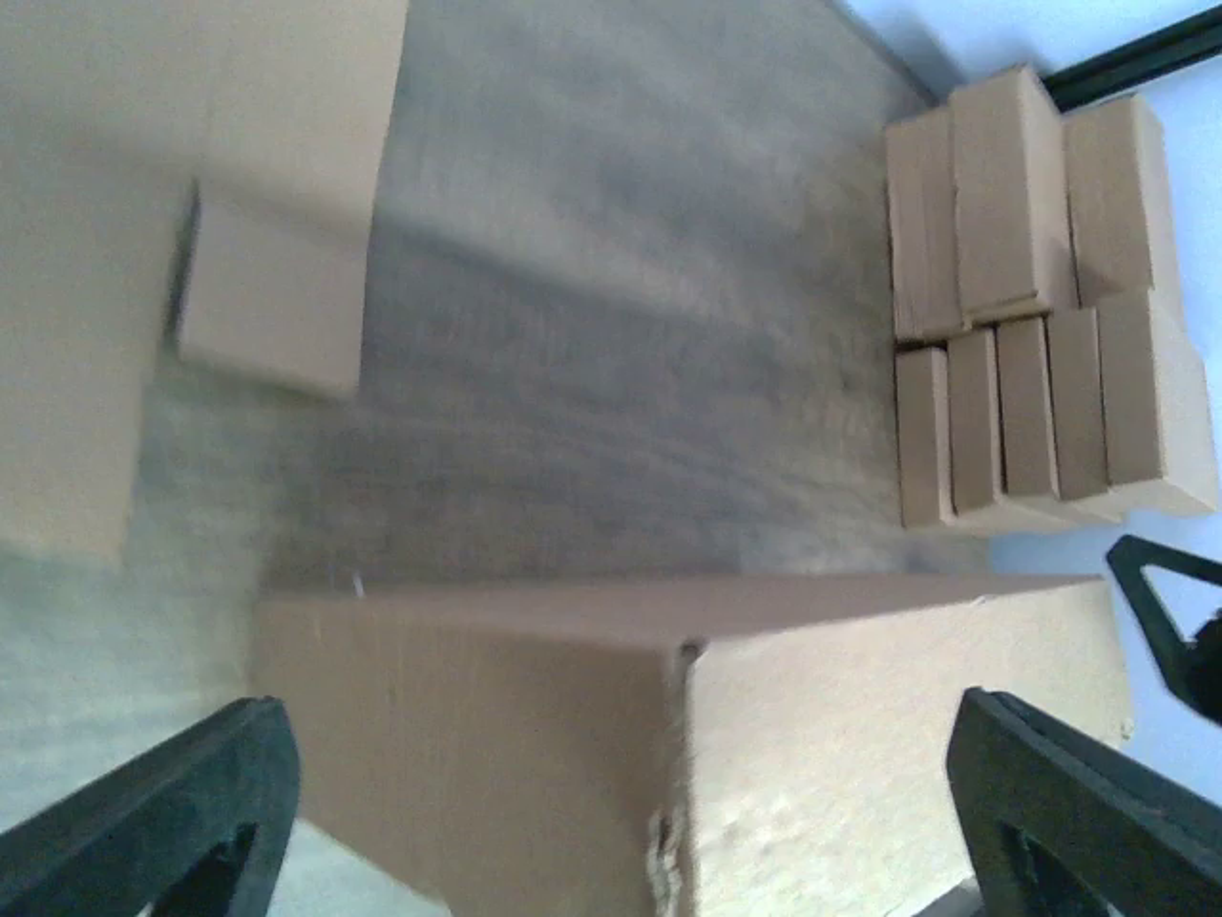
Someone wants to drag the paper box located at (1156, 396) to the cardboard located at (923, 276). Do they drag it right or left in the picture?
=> left
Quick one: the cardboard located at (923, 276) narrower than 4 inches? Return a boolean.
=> true
